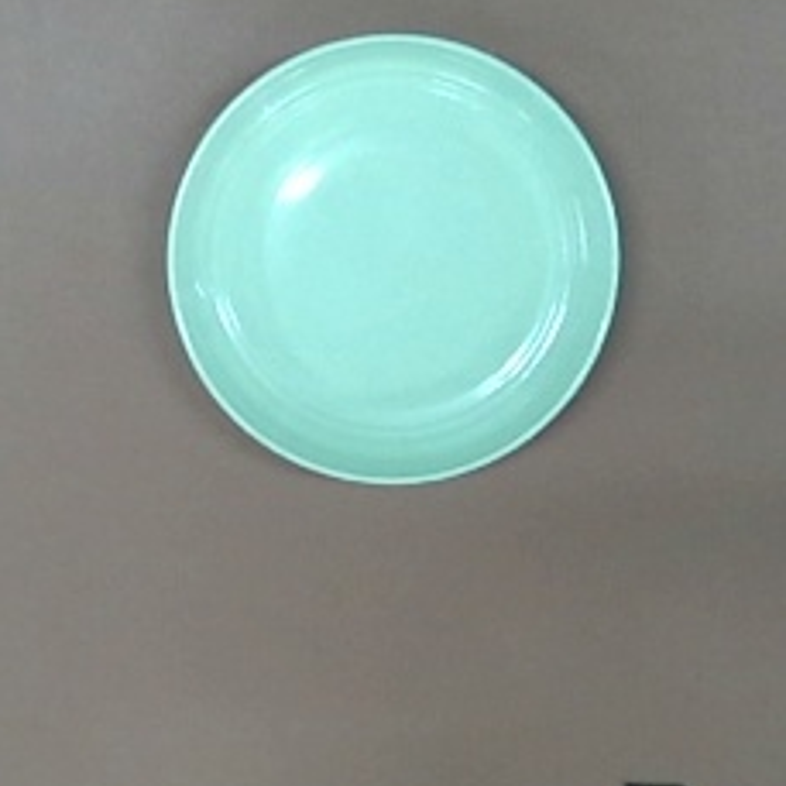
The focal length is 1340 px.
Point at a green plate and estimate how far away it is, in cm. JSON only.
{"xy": [393, 231], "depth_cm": 60.8}
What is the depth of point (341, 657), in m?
0.65
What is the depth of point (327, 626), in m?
0.64
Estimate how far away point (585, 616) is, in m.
0.64
